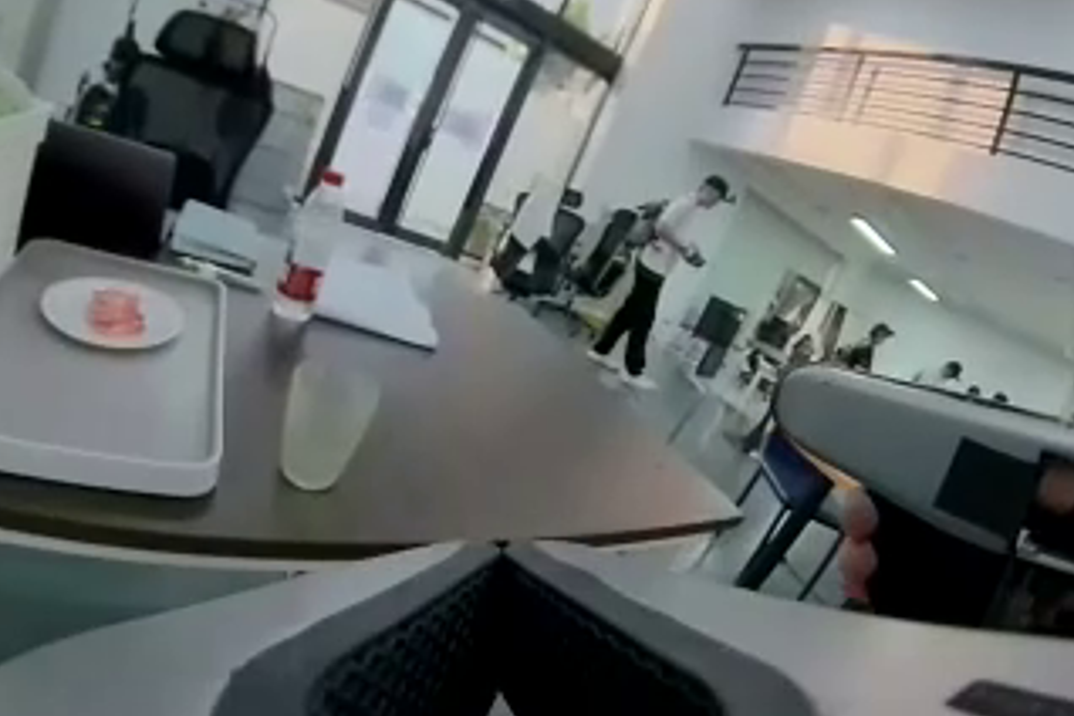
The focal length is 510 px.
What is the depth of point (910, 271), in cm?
426.9
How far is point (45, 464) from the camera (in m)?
0.293
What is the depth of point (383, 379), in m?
0.681
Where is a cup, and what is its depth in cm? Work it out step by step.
Position in the image: (322, 423)
Edges: (283, 416), (360, 443)
Apparent size = √((360 − 283)² + (443 − 416)²) = 82 px
True size ≈ 7.0 cm
Distance = focal length × true size ÷ apparent size = 510 × 7.0 ÷ 82 = 43.5 cm
